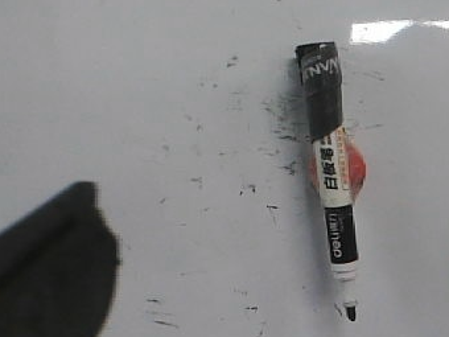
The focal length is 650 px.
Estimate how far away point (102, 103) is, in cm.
35.1
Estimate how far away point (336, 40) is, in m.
0.345
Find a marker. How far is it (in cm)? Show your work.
Pixel: (320, 69)
Opposite edges: (317, 184), (350, 179)
Size in the image = √((350 − 317)² + (184 − 179)²) = 33 px
Real size ≈ 1.7 cm
Depth = focal length × real size / size in the image = 650 × 1.7 / 33 = 33.5 cm
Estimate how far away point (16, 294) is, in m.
0.081
